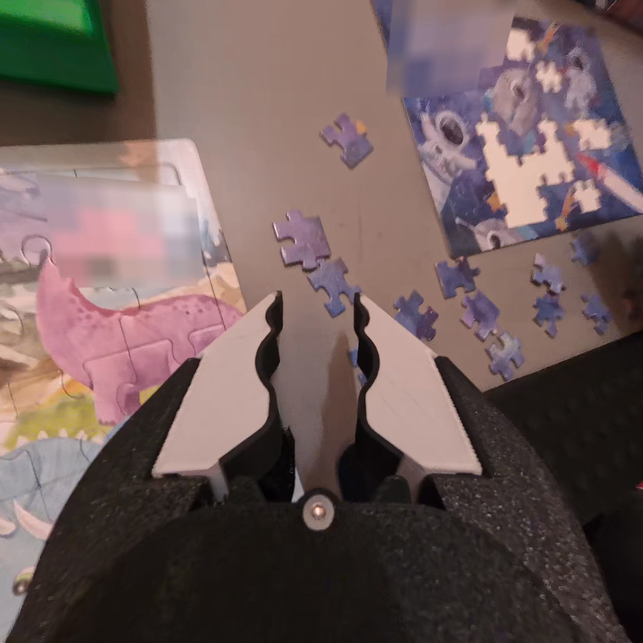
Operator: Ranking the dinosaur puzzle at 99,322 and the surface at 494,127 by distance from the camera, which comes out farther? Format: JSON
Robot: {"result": "surface at 494,127"}
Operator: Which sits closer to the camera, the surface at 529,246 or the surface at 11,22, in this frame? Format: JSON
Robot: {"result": "surface at 11,22"}
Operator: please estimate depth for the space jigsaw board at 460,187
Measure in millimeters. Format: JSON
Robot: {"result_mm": 232}
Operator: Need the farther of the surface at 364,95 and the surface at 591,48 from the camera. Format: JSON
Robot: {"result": "surface at 591,48"}
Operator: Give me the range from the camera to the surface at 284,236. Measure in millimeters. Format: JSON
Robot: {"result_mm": 177}
